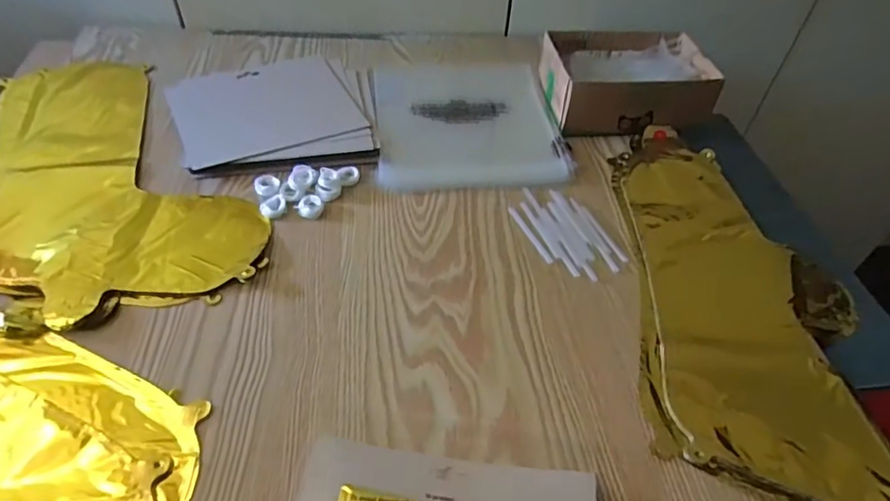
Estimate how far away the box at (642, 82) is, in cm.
67.0
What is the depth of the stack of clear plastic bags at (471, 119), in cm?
66.1
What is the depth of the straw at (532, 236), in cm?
53.4
